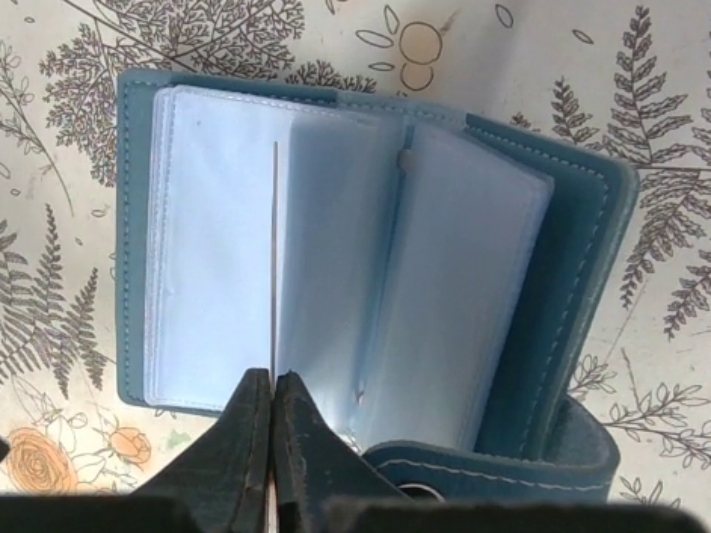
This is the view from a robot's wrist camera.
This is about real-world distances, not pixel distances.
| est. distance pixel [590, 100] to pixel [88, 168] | 0.151m |
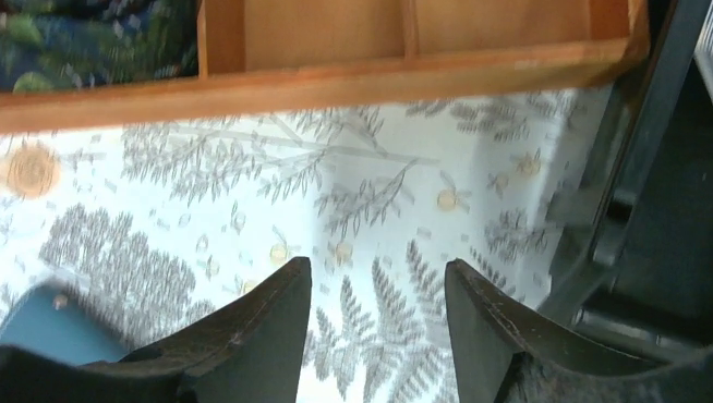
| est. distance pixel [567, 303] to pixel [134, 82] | 0.192m |
